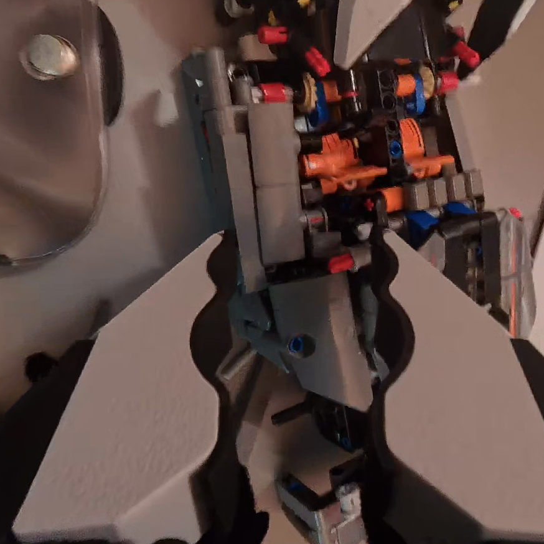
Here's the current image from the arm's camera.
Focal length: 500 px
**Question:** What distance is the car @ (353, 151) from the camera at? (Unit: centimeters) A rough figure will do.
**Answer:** approximately 18 cm

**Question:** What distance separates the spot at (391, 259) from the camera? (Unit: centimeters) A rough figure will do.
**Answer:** approximately 12 cm

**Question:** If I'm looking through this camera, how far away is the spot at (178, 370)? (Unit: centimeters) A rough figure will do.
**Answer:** approximately 9 cm

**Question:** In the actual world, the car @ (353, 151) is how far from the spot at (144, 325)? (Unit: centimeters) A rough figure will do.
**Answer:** approximately 11 cm

